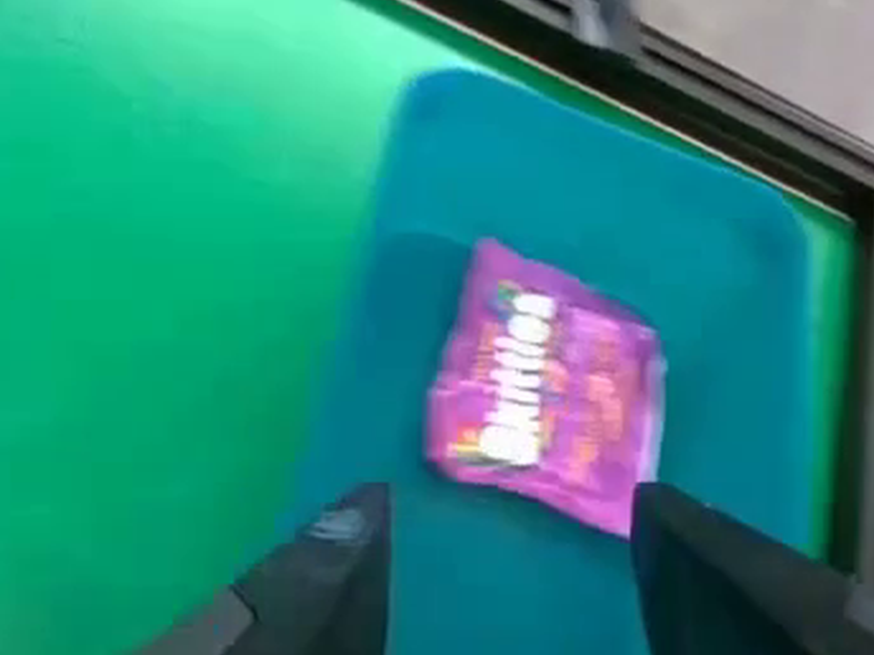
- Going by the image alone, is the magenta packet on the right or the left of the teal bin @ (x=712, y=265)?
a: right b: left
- b
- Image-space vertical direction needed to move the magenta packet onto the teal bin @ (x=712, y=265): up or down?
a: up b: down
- a
